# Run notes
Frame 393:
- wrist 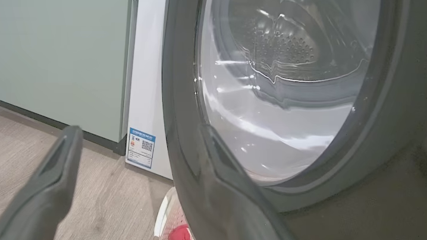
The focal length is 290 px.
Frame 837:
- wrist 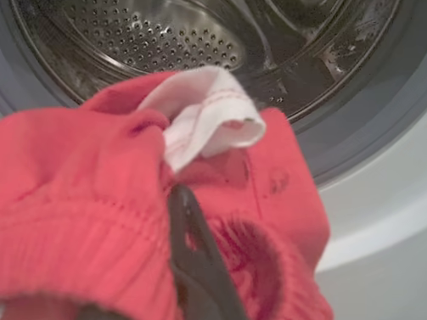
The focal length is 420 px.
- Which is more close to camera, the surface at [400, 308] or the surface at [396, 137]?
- the surface at [396, 137]
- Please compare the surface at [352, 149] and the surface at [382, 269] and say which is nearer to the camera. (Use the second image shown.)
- the surface at [352, 149]
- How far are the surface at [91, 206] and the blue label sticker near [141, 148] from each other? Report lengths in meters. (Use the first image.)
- 0.180m
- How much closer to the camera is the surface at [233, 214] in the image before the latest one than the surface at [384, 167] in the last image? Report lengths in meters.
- 0.262m
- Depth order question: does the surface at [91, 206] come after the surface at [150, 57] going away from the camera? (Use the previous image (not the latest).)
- yes
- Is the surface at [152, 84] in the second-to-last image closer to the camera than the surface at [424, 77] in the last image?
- no
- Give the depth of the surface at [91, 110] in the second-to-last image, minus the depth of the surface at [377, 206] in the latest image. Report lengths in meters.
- 0.315m
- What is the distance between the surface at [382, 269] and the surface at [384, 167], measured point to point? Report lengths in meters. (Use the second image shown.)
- 0.106m
